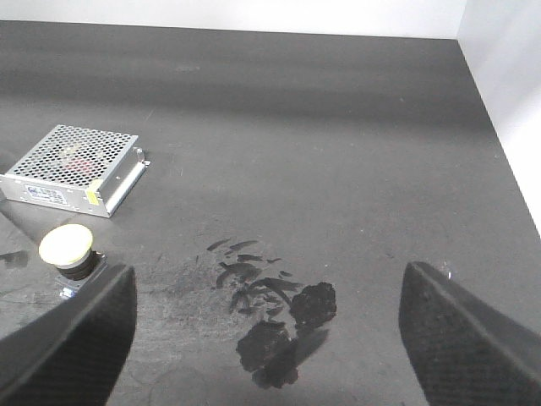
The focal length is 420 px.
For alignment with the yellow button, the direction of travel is left.
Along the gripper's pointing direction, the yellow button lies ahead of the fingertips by 193 mm.
